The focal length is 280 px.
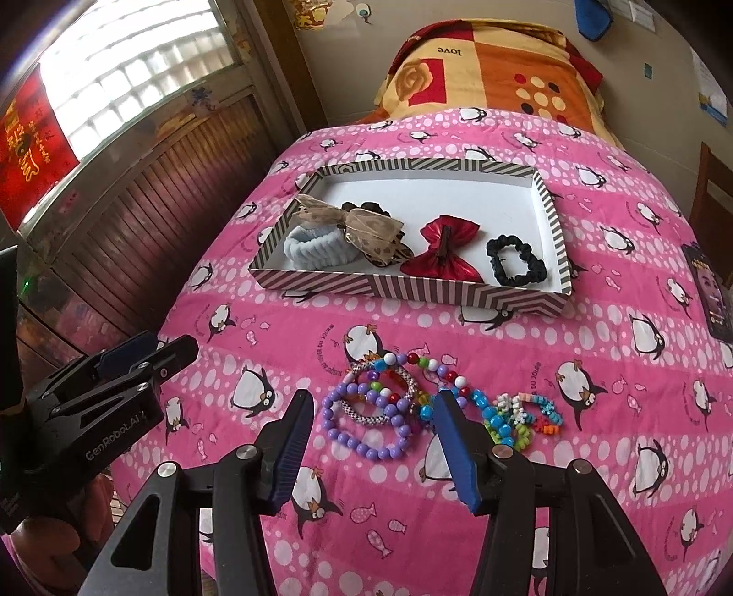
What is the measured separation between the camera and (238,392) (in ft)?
0.85

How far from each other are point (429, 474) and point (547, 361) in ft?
0.45

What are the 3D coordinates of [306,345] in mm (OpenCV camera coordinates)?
(-60, 19, 271)

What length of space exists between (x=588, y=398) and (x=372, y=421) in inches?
7.21

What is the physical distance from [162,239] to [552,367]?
0.64 meters

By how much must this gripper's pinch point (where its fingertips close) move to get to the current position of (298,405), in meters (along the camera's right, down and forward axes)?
(-0.028, -0.006, -0.026)

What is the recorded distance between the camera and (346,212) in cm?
26.4

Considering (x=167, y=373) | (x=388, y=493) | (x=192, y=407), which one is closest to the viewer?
(x=167, y=373)

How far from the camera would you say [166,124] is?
13.31 inches

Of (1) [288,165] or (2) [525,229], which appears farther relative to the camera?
(1) [288,165]

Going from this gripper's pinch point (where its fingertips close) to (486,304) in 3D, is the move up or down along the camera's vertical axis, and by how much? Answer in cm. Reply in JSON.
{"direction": "up", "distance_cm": 5.5}

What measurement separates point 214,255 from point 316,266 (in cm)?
20.9

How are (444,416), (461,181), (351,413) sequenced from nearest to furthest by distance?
(444,416)
(351,413)
(461,181)

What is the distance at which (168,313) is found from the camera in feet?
1.18

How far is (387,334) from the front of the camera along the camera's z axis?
257 millimetres

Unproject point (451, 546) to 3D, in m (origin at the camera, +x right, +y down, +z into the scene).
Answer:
(0.059, 0.158, 0.151)

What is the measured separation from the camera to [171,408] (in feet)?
0.87

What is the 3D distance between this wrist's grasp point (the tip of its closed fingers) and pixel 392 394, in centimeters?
8.3

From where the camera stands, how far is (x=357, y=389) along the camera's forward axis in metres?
0.21

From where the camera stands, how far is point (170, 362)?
136mm

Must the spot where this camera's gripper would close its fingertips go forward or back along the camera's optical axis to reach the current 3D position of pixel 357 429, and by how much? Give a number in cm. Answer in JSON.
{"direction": "forward", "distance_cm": 8.8}

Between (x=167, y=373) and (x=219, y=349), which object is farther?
(x=219, y=349)

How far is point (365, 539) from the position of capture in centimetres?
16.6

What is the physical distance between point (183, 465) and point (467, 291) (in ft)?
1.08

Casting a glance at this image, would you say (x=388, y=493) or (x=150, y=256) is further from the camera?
(x=150, y=256)

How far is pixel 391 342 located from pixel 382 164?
28.0 cm

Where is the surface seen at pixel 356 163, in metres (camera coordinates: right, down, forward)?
(-0.019, -0.246, 0.380)
